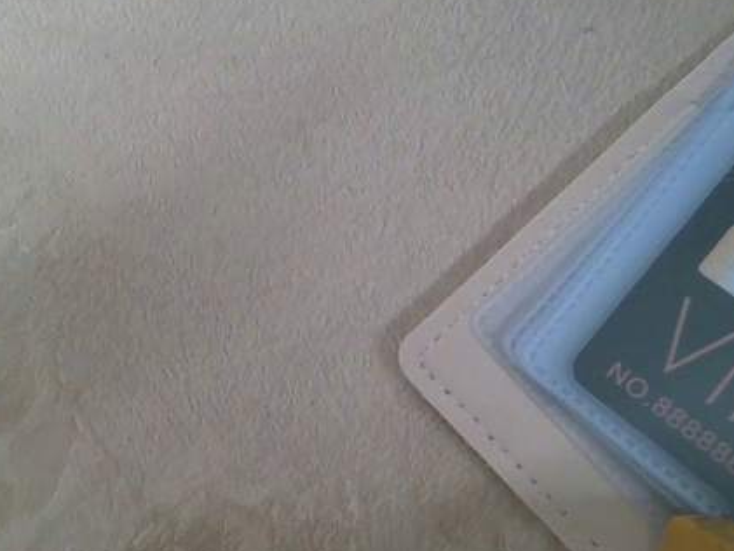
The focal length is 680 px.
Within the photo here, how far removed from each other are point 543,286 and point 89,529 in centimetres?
8.6

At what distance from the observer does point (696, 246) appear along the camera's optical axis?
10.1 centimetres

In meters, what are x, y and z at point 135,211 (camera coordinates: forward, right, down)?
(0.121, -0.042, -0.012)

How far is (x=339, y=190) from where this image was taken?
11.7 cm

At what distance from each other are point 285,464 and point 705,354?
64 mm

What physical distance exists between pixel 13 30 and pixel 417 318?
100 millimetres

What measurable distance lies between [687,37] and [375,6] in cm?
5.1

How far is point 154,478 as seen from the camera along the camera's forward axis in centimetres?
11.2

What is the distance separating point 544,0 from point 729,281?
0.178 feet

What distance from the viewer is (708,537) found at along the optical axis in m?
0.085

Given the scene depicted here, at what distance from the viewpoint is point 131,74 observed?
12.7 centimetres

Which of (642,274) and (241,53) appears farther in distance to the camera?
(241,53)

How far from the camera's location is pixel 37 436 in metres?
0.116

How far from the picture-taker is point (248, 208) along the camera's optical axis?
0.118 metres

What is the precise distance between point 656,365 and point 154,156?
0.296ft

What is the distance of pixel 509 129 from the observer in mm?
114

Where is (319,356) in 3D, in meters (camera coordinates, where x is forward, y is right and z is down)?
(0.112, -0.008, 0.013)

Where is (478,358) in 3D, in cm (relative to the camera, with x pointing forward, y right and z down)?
(10.8, 1.7, 1.3)

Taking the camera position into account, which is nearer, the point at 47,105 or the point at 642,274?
the point at 642,274

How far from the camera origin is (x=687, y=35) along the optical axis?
113 mm
